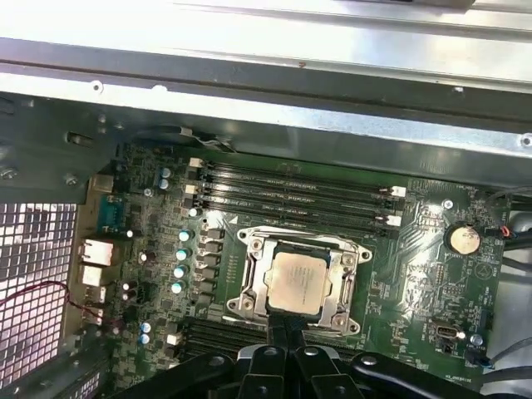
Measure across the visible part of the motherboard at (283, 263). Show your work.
True size ≈ 29.6 cm
Opposite edges: (119, 267), (500, 259)
Apparent size = √((500 - 119)² + (267 - 259)²) = 381 px
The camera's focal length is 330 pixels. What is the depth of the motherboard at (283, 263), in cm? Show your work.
Distance = focal length × true size / apparent size = 330 × 29.6 / 381 = 25.6 cm
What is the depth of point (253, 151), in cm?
25.3
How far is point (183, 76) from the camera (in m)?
0.109
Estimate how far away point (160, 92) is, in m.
0.111
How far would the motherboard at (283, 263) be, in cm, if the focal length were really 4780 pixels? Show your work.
Distance = focal length × true size / apparent size = 4780 × 29.6 / 381 = 371.4 cm
